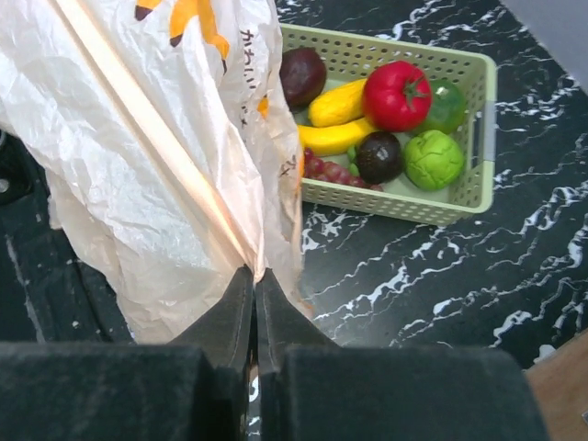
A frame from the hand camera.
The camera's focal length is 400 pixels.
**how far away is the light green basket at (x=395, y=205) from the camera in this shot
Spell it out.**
Forty-seven centimetres.

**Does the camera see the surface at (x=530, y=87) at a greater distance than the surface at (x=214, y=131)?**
Yes.

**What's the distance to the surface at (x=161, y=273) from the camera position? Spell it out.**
Fifteen centimetres.

